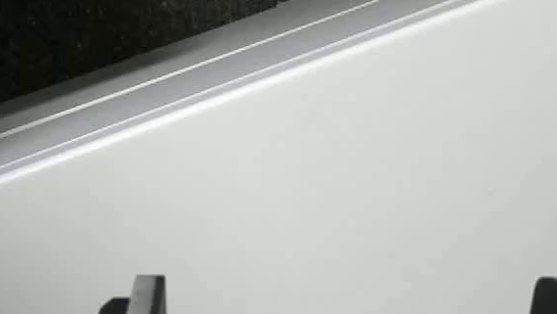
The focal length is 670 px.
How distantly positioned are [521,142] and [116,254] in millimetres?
245

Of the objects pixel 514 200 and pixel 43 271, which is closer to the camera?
pixel 43 271

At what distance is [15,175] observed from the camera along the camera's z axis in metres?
0.323

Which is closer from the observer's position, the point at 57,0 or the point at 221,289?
the point at 221,289

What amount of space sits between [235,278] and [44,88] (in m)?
0.931

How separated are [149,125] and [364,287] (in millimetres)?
159

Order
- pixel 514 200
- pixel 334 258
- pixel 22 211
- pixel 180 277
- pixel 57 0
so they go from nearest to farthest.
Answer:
pixel 22 211 < pixel 180 277 < pixel 334 258 < pixel 514 200 < pixel 57 0

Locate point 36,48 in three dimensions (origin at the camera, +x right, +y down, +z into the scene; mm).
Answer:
(-431, -193, 1176)

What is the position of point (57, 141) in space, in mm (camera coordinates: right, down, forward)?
(-116, -8, 342)

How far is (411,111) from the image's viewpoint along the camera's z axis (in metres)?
0.388

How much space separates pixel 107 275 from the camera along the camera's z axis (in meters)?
0.346

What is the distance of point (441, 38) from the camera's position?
386 mm

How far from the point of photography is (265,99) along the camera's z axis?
1.180ft

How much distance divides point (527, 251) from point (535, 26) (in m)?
0.135

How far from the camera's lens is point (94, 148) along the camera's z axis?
0.334 metres

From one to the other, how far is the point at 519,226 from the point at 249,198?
6.84 inches

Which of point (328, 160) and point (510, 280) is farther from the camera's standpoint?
point (510, 280)

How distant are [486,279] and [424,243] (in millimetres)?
51

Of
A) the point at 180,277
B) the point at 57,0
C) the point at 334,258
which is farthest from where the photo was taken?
the point at 57,0

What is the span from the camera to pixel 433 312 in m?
0.415

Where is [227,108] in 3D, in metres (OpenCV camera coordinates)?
(-0.028, -0.025, 0.354)

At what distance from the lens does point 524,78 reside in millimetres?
407

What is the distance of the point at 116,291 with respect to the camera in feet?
1.145
